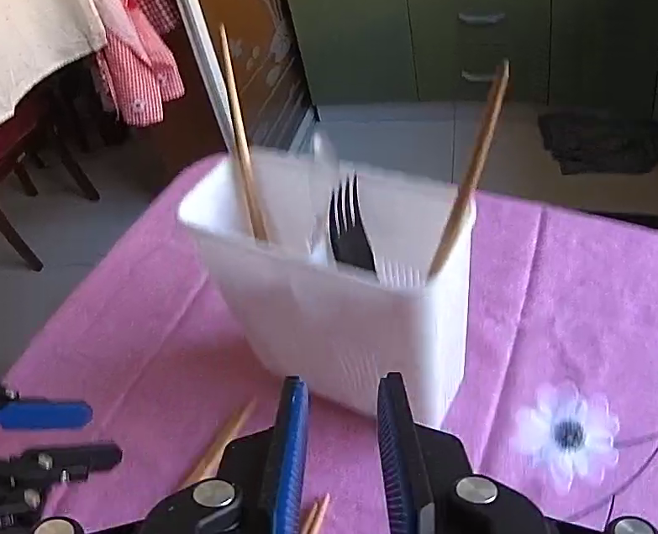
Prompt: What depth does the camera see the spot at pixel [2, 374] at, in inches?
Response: I'd estimate 54.1 inches.

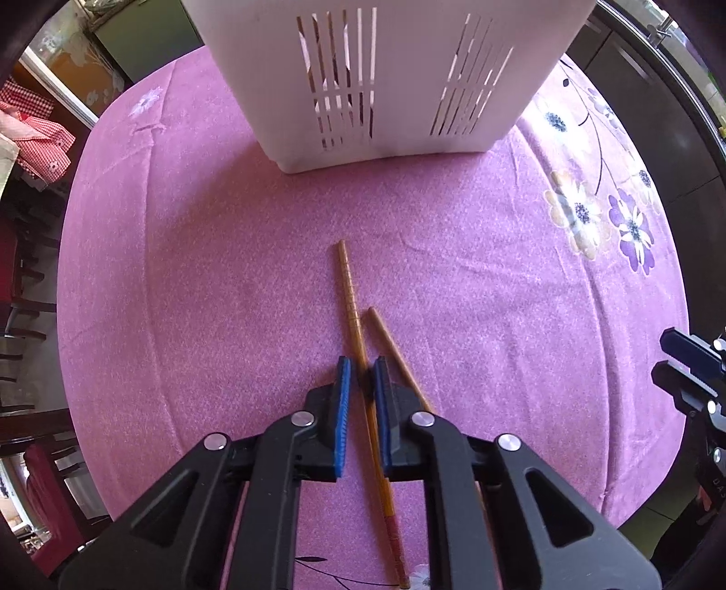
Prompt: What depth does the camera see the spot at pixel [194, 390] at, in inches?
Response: I'd estimate 5.0 inches.

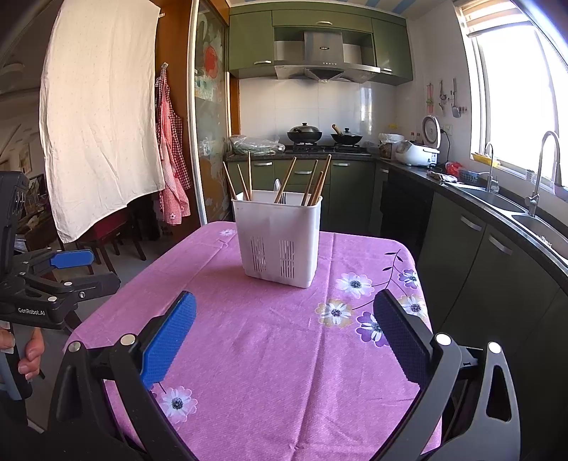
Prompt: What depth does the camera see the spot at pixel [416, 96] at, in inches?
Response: I'd estimate 58.8 inches.

